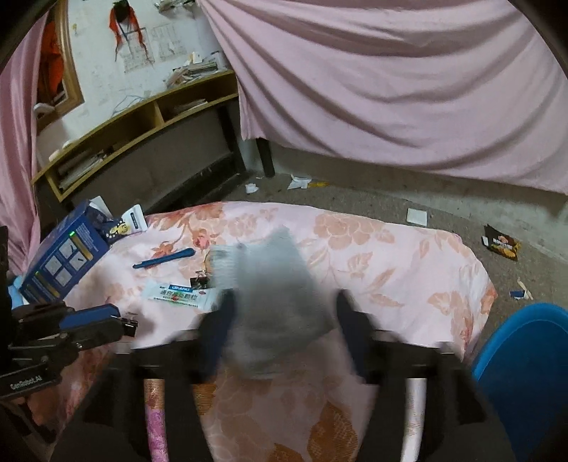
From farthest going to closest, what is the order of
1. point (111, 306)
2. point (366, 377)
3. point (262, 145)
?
point (262, 145), point (111, 306), point (366, 377)

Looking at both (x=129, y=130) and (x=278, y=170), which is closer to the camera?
(x=129, y=130)

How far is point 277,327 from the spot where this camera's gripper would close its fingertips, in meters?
0.027

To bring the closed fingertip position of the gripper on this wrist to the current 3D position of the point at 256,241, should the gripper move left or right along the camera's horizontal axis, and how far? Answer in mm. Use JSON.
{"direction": "left", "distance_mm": 26}

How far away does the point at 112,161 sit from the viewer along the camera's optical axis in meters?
0.613

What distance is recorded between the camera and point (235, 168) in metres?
1.469

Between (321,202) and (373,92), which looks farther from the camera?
(321,202)

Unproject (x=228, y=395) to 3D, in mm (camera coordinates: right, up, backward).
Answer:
(-33, -100, -108)

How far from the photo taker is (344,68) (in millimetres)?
627

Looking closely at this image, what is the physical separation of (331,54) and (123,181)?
45.78 inches

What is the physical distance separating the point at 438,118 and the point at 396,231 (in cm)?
71.4

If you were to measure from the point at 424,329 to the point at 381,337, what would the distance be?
0.212 feet

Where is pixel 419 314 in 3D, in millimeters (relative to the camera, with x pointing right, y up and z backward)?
(91, -51, -118)

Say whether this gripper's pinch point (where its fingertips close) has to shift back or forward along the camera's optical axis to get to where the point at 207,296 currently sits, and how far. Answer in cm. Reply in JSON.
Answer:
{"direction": "forward", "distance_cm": 5.2}

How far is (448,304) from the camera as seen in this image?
116 millimetres

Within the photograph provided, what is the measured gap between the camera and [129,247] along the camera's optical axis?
0.249m

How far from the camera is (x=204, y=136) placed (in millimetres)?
1234

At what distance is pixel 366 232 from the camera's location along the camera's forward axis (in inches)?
7.13

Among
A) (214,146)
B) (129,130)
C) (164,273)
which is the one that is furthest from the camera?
(214,146)

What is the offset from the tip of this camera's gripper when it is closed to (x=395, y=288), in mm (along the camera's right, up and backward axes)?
(80, 0, -10)

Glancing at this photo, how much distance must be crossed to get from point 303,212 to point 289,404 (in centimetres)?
17.8

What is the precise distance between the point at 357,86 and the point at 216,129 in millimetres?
969

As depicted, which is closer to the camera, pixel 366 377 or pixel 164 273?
pixel 366 377

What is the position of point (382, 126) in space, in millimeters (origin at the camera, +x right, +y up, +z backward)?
(380, 416, -683)

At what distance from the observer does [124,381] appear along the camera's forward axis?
0.156 ft

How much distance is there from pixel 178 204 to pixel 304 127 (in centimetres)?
84.8

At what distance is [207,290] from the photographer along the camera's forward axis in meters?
0.187
